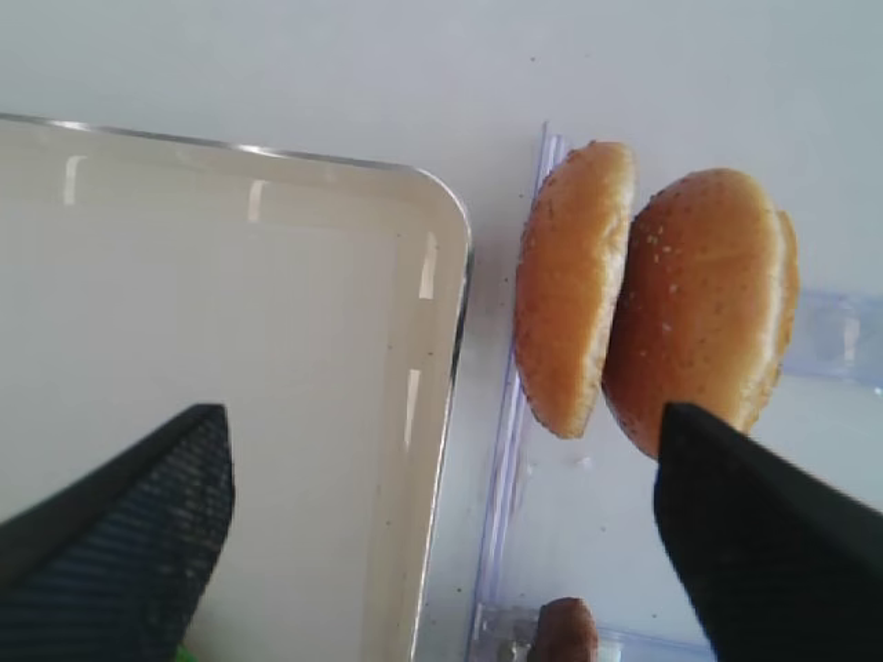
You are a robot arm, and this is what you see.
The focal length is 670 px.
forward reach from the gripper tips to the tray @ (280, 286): 15.6 cm
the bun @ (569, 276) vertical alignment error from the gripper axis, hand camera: 1.2 cm up
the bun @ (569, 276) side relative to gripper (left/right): right
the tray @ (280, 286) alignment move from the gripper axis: 6.6 cm left and 2.5 cm down
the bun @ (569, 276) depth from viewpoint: 17.6 cm
